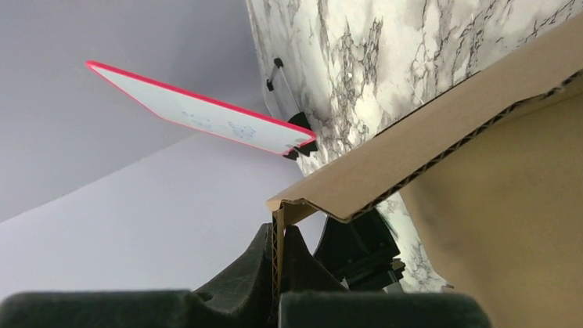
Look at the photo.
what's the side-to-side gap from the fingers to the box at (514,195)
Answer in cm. About 13.7 cm to the right.
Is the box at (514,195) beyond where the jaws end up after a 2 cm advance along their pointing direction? Yes.
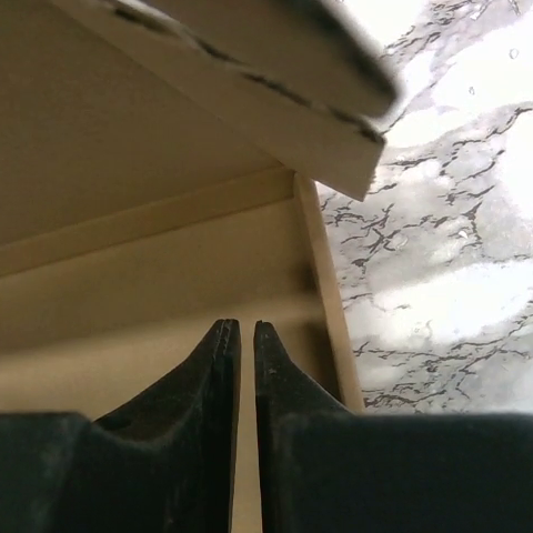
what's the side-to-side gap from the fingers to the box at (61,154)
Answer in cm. About 4.4 cm to the left.
